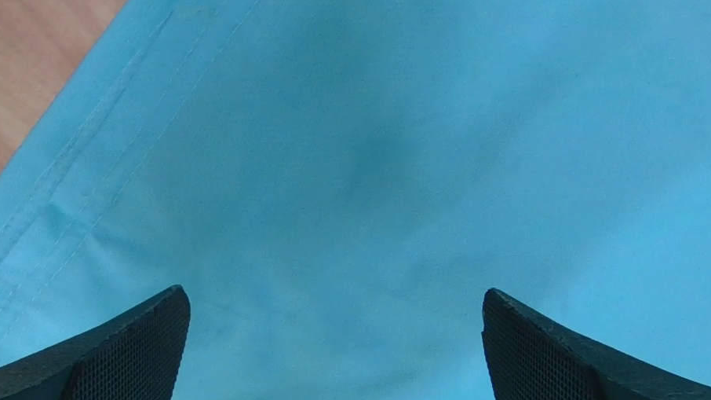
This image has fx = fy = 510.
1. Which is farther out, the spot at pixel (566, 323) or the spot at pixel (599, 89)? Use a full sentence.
Of the spot at pixel (566, 323) and the spot at pixel (599, 89), the one with the larger depth is the spot at pixel (566, 323).
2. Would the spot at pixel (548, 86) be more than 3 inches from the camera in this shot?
Yes
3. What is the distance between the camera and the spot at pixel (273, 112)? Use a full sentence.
The camera is separated from the spot at pixel (273, 112) by 6.3 inches.
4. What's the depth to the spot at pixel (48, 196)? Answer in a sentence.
The distance between the camera and the spot at pixel (48, 196) comes out to 6.0 inches.
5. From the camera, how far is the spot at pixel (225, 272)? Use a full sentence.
The estimated depth of the spot at pixel (225, 272) from the camera is 6.9 inches.
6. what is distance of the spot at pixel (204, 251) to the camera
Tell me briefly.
The depth of the spot at pixel (204, 251) is 6.7 inches.
